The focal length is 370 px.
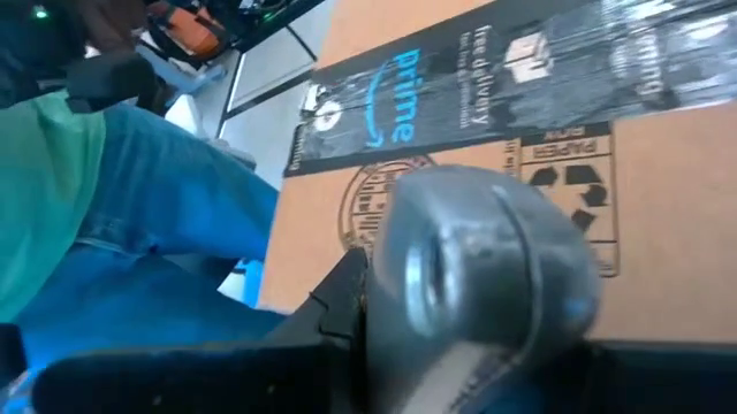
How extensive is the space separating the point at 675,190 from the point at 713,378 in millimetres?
93

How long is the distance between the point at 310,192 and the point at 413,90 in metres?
0.074

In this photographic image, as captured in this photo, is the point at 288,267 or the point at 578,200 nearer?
the point at 578,200

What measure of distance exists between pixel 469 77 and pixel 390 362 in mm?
135

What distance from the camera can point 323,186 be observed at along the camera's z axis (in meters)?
0.194

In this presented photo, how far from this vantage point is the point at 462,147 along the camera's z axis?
0.154m

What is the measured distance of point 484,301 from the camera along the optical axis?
6.1 cm

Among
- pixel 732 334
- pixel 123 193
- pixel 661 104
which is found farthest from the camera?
pixel 123 193

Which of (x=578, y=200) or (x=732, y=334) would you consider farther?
(x=578, y=200)

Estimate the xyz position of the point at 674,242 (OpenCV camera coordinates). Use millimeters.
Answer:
(87, 10, 105)

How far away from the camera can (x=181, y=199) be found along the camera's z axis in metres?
0.498

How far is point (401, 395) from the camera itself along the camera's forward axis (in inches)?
2.58

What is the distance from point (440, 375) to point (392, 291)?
1.8 centimetres

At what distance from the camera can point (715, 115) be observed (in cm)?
10.9

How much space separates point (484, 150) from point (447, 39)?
6.7 cm

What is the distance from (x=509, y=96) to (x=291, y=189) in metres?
0.120

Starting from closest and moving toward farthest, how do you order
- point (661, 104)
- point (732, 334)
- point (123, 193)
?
point (732, 334), point (661, 104), point (123, 193)

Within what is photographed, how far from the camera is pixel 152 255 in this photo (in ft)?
1.608

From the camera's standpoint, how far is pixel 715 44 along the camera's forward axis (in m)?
0.115

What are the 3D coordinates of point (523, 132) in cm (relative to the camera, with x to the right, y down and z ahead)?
(6.0, -2.8, 14.1)

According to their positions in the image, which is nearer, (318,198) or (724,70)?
(724,70)

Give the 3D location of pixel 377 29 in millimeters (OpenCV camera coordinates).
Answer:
(6, -102, 214)

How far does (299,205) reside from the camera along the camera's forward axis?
20.0 centimetres
